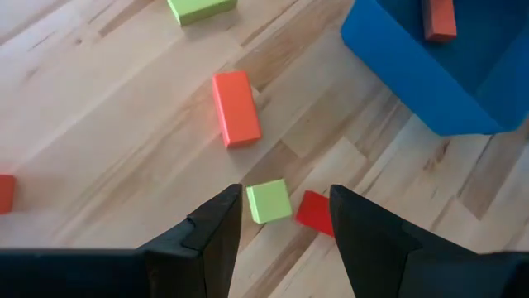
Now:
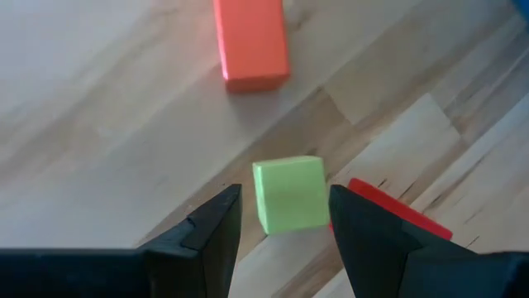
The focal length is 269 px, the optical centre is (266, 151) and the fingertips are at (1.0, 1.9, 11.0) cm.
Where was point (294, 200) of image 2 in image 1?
[273, 203]
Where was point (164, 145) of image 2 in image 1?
[193, 184]
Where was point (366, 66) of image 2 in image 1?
[305, 124]
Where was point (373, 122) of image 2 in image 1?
[313, 155]
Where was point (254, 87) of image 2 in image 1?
[242, 144]
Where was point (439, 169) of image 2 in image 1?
[357, 179]
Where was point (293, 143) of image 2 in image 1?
[268, 173]
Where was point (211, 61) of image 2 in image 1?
[215, 133]
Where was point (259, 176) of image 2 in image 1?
[251, 192]
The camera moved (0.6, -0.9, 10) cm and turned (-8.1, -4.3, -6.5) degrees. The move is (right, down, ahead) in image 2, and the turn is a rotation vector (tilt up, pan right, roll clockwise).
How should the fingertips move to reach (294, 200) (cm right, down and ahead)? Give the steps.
Match in image 1: (273, 203)
Lens distortion: small
Without the rotation = (273, 203) rotated by (8.1, 4.3, 6.5) degrees = (289, 166)
Disparity in y = 166 - 200 = -34 px
Pixels from centre = 166 - 151 = 15 px
Depth = (focal length × move down - pixels from centre × move ahead) / disparity = (269 × (-0.9) - 15 × 10) / (-34) = (-242.1 - 150) / (-34) = -392.1 / (-34) = 11.5 cm
Right of the camera = (x - centre x) × depth / focal length = (294 - 266) × 11.5 / 269 = 1.2 cm
Down from the camera = (y - centre y) × depth / focal length = (200 - 151) × 11.5 / 269 = 2.1 cm
From the fingertips = (right, down, depth) - fingertips = (1.2, 2.1, 11.5) - (1.0, 1.9, 11.0) = (0.2, 0.2, 0.5) cm
Between the fingers? yes
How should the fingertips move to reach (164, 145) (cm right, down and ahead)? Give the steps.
Match in image 1: (193, 184)
Lens distortion: small
Without the rotation = (193, 184) rotated by (8.1, 4.3, 6.5) degrees = (214, 138)
Disparity in x = 214 - 164 = 50 px
Pixels from centre = 214 - 266 = -52 px
Depth = (focal length × move right - pixels from centre × move ahead) / disparity = (269 × 0.6 - (-52) × 10) / 50 = (161.4 - (-520)) / 50 = 681.4 / 50 = 13.6 cm
Right of the camera = (x - centre x) × depth / focal length = (164 - 266) × 13.6 / 269 = -5.2 cm
Down from the camera = (y - centre y) × depth / focal length = (145 - 151) × 13.6 / 269 = -0.3 cm
From the fingertips = (right, down, depth) - fingertips = (-5.2, -0.3, 13.6) - (1.0, 1.9, 11.0) = (-6.2, -2.2, 2.6) cm
Between the fingers? no
